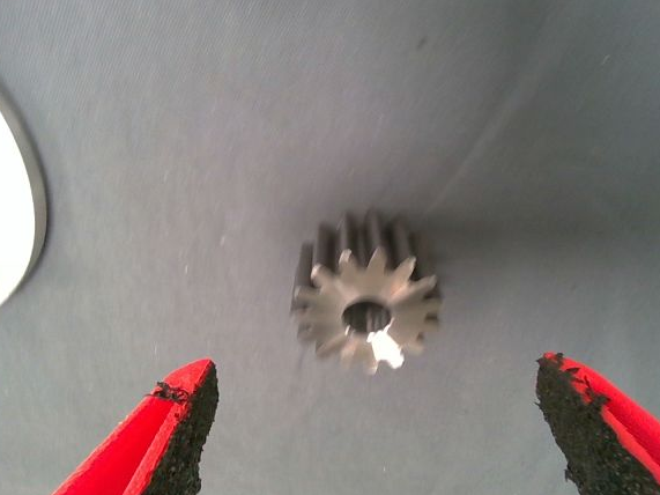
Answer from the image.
Query: Work out how far the spot at column 467, row 361 is from the camera's viewpoint. Measure in cm.
Result: About 19.6 cm
Query: Report the point-to-point distance between the spot at column 208, row 466 and the larger gear near column 366, row 294. Measure in cm.
Result: About 16.2 cm
Query: For the log: distance between the spot at column 142, row 267 and the spot at column 538, row 467 in cm?
Result: About 22.4 cm
Query: Range to the larger gear near column 366, row 294 in cm?
Result: About 14.1 cm
Query: How far off is the spot at column 538, row 467 from whoever took this picture in cm?
Result: About 23.4 cm
Query: How far does the spot at column 111, row 390 lie from the point of view of this shot in cm?
Result: About 20.7 cm
Query: Who's closer to the camera, the spot at column 142, row 267 or the spot at column 208, row 466?
Result: The spot at column 142, row 267
Query: How far from the camera would you say the spot at column 598, row 194 is in cm?
Result: About 15.3 cm
